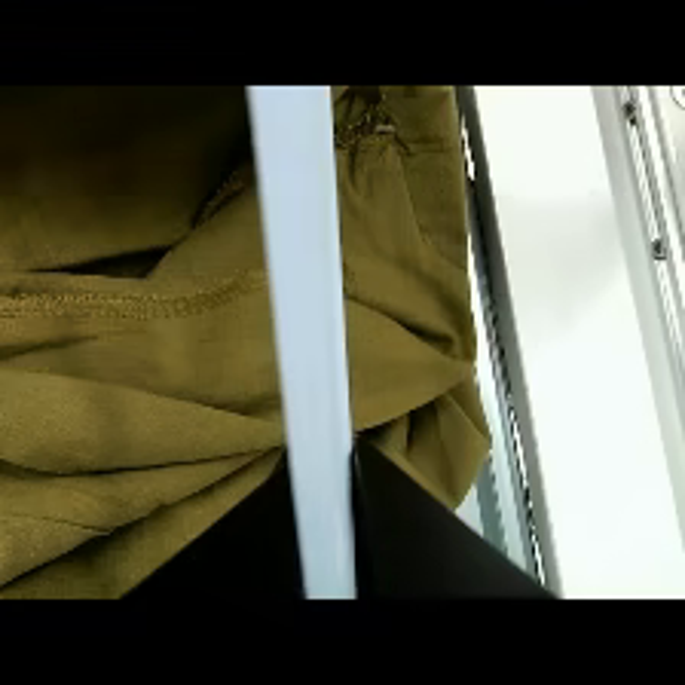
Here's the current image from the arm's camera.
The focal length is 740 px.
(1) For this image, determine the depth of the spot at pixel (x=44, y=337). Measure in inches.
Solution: Approximately 8.2 in.
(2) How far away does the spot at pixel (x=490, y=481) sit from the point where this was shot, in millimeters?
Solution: Approximately 308 mm.
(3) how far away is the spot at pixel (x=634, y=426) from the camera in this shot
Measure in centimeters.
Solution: Approximately 32.8 cm.
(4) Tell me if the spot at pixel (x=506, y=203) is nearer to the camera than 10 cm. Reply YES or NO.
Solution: NO.
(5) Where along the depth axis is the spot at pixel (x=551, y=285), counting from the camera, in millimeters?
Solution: Approximately 330 mm.
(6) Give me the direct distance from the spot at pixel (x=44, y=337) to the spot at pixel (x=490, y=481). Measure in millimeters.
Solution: Approximately 189 mm.
